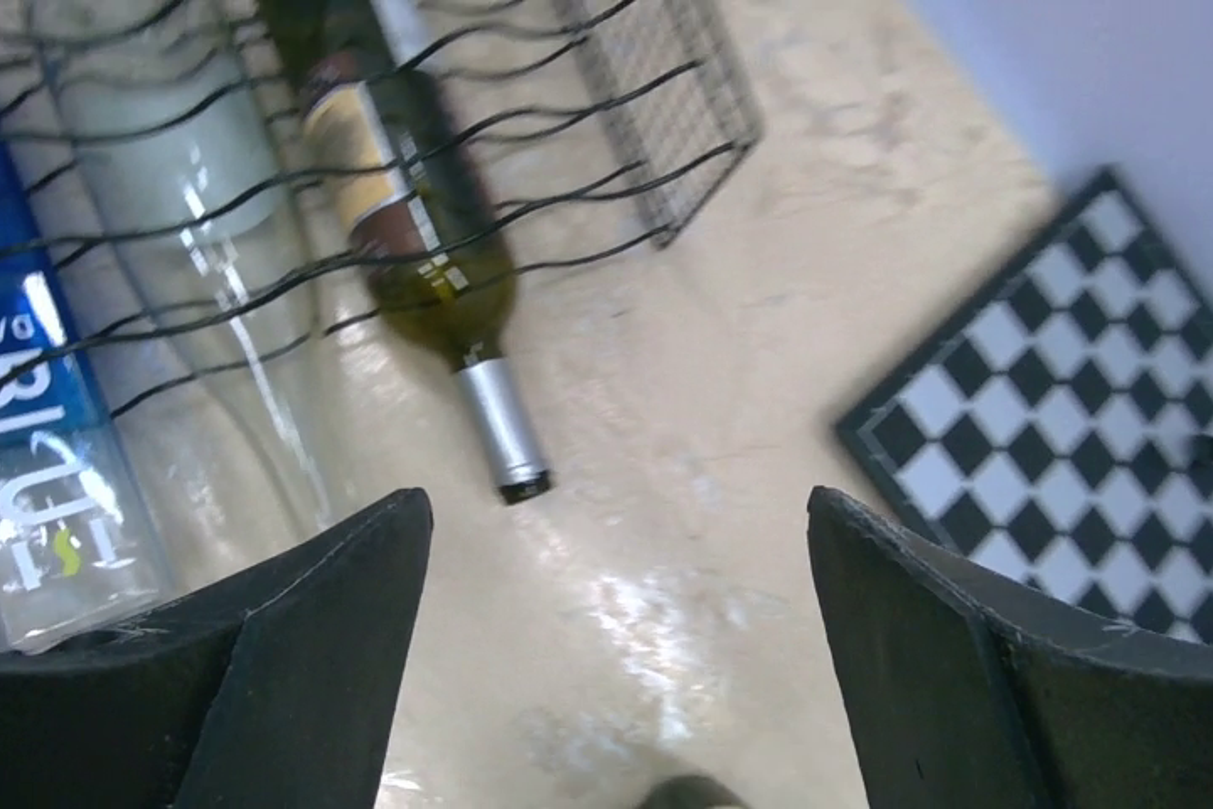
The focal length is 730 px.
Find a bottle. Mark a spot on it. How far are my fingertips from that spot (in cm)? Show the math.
Where the fingertips would meet: pixel (613, 544), depth ≈ 14.8 cm
Bottle: pixel (413, 209), depth ≈ 33.0 cm
Ahead = object depth − fingertip depth = 33.0 − 14.8 = 18.2 cm
Right of the fingertips ≈ -9.3 cm
Down from the fingertips ≈ -11.9 cm
Total distance = √(ahead² + right² + down²) = √(18.2² + (-9.3)² + (-11.9)²) = 23.7 cm
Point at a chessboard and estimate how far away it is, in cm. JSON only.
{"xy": [1079, 442], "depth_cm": 48.9}
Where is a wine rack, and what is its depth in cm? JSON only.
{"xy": [597, 88], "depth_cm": 45.2}
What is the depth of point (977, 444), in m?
0.468
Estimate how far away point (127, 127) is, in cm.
32.3
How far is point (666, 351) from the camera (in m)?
0.442
